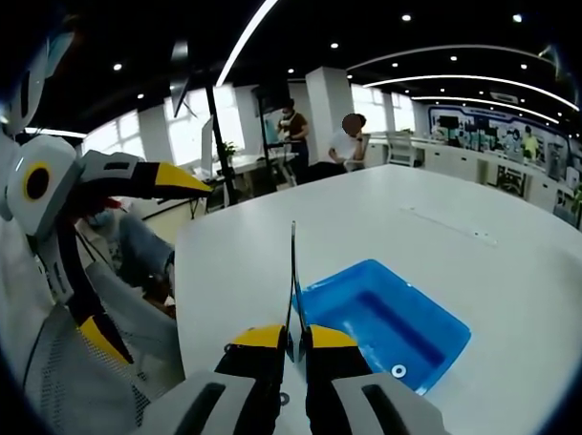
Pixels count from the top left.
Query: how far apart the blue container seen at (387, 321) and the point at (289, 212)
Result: 0.42 meters
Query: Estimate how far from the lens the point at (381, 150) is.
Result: 2.77 meters
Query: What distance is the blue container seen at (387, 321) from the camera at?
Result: 0.20 meters
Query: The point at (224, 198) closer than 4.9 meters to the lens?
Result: Yes
